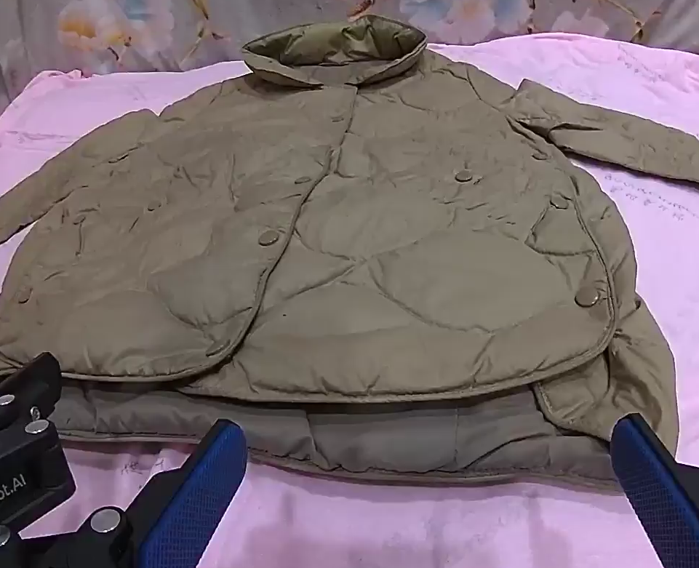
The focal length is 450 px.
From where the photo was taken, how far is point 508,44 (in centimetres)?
66.3

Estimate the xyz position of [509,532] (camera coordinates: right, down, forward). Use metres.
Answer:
(0.062, 0.103, 0.157)

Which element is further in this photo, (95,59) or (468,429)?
(95,59)

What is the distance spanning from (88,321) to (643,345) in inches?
11.68

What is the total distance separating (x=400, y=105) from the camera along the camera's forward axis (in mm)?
490

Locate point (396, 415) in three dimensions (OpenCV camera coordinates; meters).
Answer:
(0.019, 0.056, 0.185)

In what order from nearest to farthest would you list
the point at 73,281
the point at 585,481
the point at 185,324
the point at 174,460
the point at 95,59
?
1. the point at 585,481
2. the point at 174,460
3. the point at 185,324
4. the point at 73,281
5. the point at 95,59

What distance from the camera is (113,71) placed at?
2.473ft

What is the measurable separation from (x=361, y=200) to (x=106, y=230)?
0.221 metres

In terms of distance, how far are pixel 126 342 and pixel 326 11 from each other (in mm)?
673

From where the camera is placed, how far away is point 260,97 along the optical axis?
55.4cm

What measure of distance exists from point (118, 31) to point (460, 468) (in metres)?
0.911

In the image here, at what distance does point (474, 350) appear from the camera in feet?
0.634

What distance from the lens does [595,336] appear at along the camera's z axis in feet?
0.633

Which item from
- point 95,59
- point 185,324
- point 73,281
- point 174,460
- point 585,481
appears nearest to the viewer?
point 585,481

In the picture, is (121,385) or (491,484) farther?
(121,385)

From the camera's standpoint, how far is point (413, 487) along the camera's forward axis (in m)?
0.180

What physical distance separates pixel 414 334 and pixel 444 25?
683mm

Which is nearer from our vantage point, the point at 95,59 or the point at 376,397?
the point at 376,397

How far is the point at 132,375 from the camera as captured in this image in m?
0.203

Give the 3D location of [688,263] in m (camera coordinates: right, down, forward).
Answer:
(0.250, -0.018, 0.267)

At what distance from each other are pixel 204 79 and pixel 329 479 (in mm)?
707

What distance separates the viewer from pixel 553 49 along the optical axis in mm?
636
